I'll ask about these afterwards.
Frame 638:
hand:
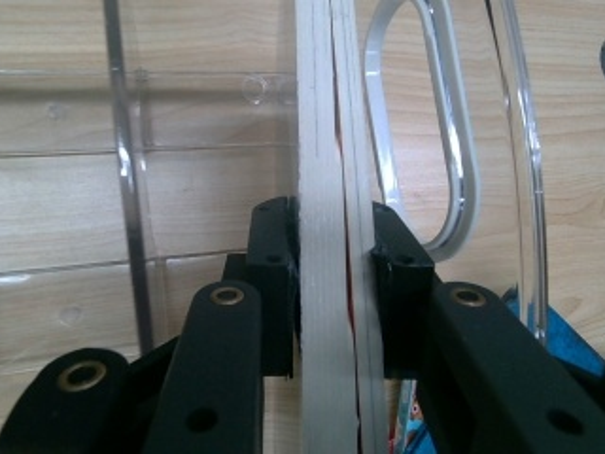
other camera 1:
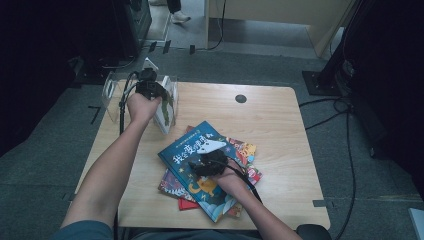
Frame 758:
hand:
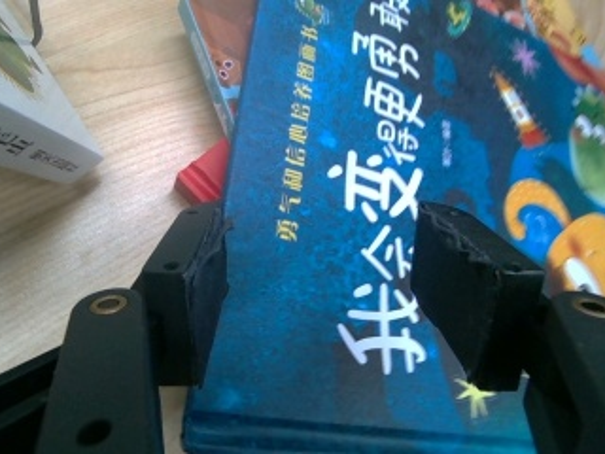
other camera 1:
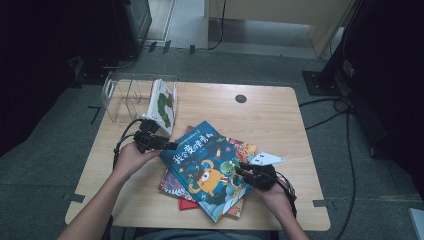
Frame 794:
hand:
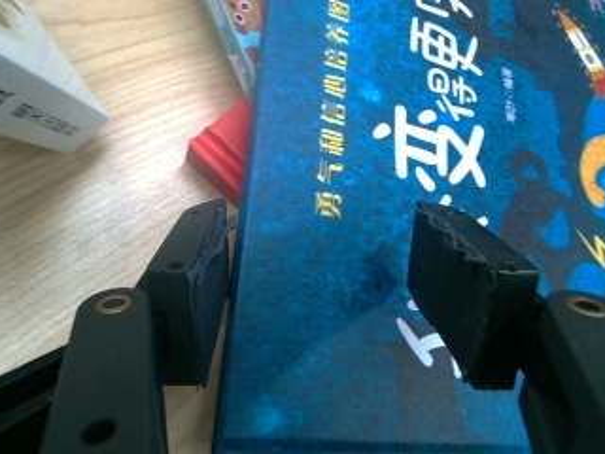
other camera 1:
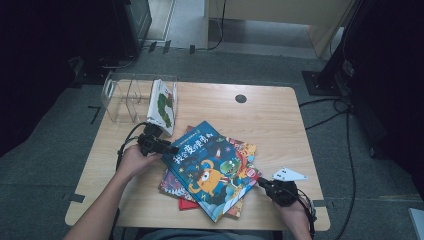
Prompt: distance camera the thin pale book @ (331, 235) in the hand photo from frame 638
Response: Roughly 0.089 m.

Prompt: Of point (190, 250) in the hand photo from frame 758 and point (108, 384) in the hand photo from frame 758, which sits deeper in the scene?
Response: I'd go with point (190, 250) in the hand photo from frame 758.

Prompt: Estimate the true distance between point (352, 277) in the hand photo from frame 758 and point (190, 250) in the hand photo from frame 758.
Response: About 0.075 m.

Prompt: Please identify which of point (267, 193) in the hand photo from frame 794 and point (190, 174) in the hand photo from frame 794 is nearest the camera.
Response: Point (267, 193) in the hand photo from frame 794.

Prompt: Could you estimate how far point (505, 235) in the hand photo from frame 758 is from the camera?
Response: Around 0.179 m.

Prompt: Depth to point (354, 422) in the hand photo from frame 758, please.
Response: Looks like 0.126 m.

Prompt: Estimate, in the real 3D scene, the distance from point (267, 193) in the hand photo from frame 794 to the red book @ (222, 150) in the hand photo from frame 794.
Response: Around 0.027 m.

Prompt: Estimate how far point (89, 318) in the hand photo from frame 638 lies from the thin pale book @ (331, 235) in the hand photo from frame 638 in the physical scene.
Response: Approximately 0.153 m.

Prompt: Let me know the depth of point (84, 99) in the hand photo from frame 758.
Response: It's about 0.146 m away.

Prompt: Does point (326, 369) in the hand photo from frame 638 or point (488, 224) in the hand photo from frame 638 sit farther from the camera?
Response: The more distant is point (488, 224) in the hand photo from frame 638.

